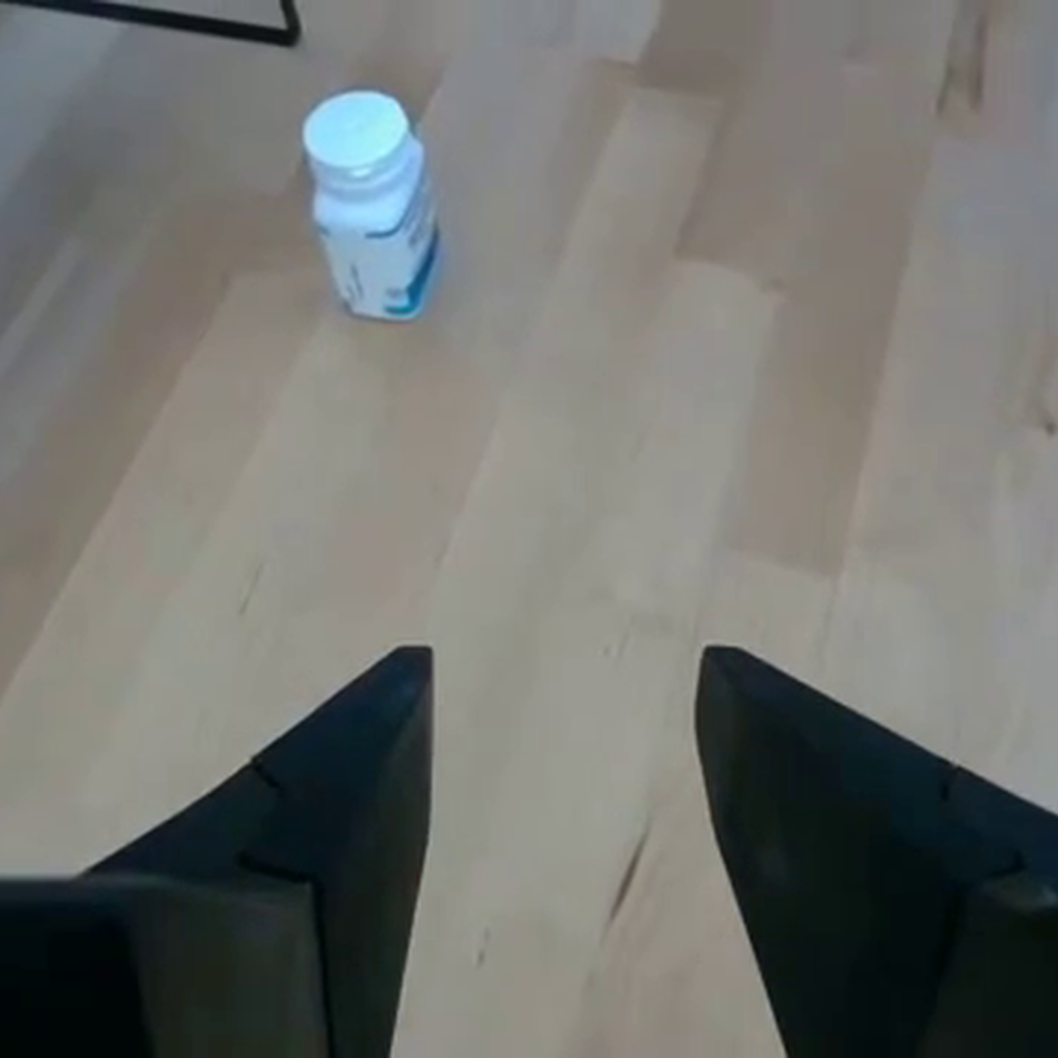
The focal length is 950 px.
Quick check: width of the white bottle seen at column 371, row 207? [inches] Round it.
2 in
how long the white bottle seen at column 371, row 207 is? [inches] Round it.
4 in
Does the white cap seen at column 360, row 121 measure wider than 0.8 in across? Answer yes or no.
yes
